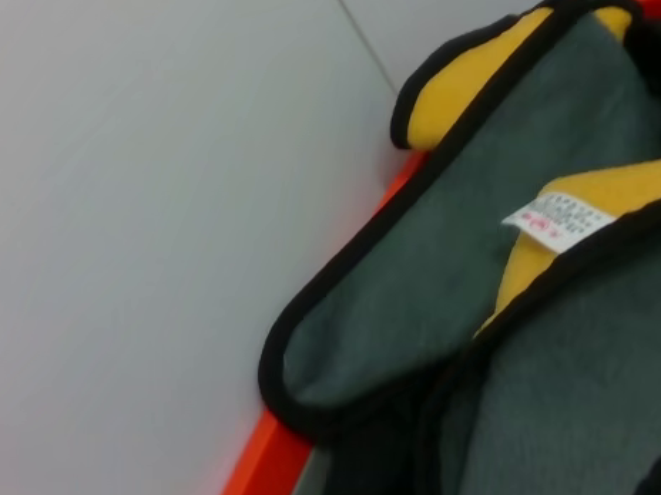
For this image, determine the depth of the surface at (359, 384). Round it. 31 centimeters
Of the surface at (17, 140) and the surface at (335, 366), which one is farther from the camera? the surface at (335, 366)
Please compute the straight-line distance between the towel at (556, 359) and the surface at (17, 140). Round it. 17 centimeters
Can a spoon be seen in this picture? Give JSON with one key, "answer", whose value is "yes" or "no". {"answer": "no"}
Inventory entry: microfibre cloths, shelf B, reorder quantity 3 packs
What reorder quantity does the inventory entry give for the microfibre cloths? The reorder quantity is 3 packs.
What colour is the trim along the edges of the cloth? The trim along the edges is black.
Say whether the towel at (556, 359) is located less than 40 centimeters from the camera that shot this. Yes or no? yes
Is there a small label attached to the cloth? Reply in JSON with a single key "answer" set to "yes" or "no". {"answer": "yes"}
